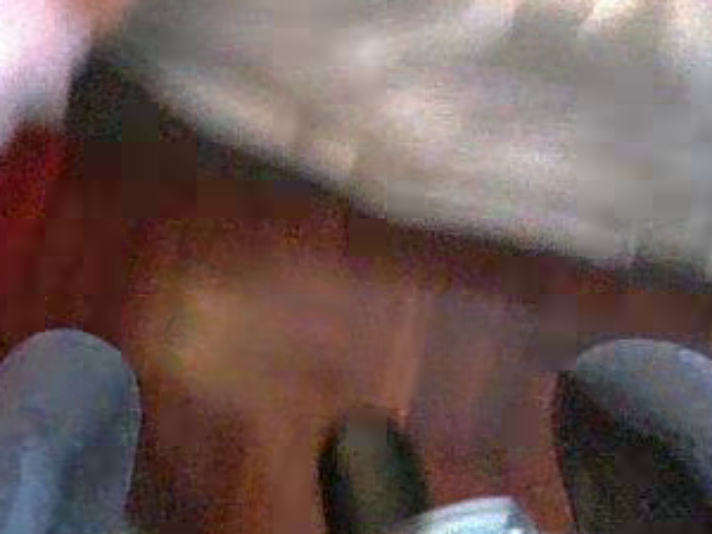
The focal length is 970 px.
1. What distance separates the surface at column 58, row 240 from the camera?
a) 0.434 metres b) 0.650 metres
b
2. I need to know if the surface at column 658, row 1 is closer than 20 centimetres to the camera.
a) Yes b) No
b
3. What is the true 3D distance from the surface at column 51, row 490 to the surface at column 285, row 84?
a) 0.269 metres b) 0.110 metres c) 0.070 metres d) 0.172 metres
a
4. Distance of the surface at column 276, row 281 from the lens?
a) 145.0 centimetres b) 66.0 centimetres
b
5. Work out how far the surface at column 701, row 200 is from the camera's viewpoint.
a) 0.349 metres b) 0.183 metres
a
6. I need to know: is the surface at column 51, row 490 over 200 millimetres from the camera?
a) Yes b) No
b
